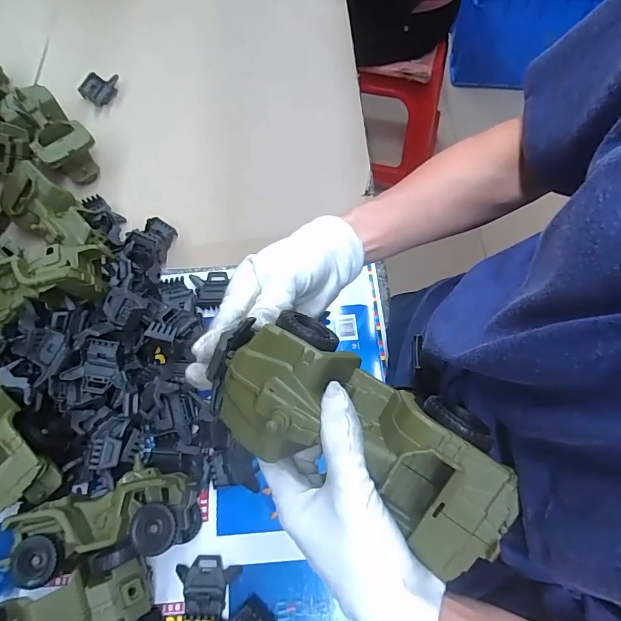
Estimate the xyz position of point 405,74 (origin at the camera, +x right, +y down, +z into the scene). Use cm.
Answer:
(22.6, -56.0, 101.0)

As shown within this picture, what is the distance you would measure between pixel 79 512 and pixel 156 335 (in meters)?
0.19

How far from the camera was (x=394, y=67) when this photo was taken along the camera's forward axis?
1.00 meters

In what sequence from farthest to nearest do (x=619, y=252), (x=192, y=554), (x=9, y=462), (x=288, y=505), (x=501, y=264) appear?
1. (x=192, y=554)
2. (x=9, y=462)
3. (x=501, y=264)
4. (x=288, y=505)
5. (x=619, y=252)

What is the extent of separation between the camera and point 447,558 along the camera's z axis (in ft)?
0.76

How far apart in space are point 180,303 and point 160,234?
0.12 meters

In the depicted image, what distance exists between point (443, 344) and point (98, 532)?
38.2cm

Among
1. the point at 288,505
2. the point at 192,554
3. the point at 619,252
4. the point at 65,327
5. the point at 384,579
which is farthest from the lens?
the point at 65,327

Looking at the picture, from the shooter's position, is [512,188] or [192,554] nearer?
[512,188]

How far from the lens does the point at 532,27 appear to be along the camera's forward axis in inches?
54.05

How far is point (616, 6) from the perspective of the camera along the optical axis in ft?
0.85

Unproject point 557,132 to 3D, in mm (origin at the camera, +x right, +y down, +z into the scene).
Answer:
(174, -126, 299)

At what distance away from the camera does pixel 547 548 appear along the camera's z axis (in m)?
0.22

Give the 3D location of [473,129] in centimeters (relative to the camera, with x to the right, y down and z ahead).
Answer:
(59.9, -66.4, 156.0)

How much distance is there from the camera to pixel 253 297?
0.32 meters

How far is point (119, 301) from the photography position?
1.607 ft

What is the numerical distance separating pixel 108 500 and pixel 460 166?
46.6cm

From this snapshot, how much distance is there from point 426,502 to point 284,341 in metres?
0.13

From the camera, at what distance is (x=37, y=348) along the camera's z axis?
0.47 metres

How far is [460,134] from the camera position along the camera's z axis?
5.104ft

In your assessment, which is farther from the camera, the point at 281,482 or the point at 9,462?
the point at 9,462

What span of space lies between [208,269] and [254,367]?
349 mm

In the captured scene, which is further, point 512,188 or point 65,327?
point 65,327
